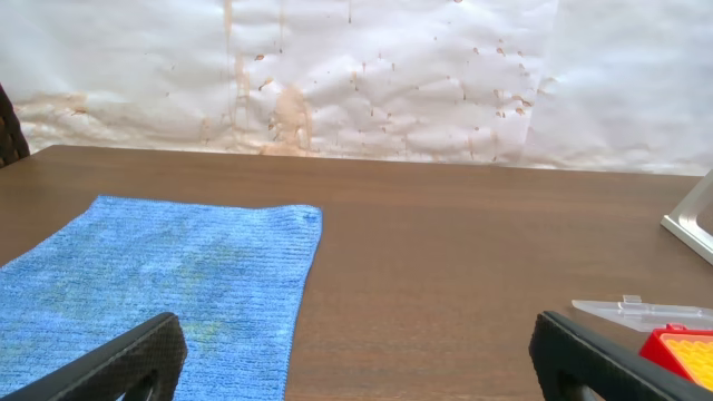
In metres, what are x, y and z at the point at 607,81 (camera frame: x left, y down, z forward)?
(-0.406, -0.189, 0.562)

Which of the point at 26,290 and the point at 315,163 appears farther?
the point at 315,163

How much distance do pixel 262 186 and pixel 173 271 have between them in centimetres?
19.6

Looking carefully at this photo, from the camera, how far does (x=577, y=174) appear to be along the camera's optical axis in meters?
0.61

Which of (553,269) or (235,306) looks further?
(553,269)

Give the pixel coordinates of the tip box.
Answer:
(679, 348)

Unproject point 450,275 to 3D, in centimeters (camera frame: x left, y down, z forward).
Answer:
(-10.6, 7.7, 37.6)

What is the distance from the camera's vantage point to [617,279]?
379 millimetres

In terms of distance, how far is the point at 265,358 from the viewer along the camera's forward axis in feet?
0.92

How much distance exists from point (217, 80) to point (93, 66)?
205mm

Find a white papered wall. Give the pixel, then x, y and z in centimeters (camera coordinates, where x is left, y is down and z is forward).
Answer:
(357, 78), at (-1.3, -19.6, 57.3)

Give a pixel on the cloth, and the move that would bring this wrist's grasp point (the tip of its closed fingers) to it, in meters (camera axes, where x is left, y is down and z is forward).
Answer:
(146,291), offset (0.190, 0.048, 0.241)

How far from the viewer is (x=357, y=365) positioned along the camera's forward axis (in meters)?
0.28

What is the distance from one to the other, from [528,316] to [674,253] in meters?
0.24

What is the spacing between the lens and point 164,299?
330 millimetres

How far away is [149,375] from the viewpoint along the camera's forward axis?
0.09 m

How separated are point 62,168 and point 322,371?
538mm

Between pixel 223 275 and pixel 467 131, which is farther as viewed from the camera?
pixel 467 131

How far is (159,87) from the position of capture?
1.941 ft

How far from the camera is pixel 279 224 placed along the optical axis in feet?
1.44
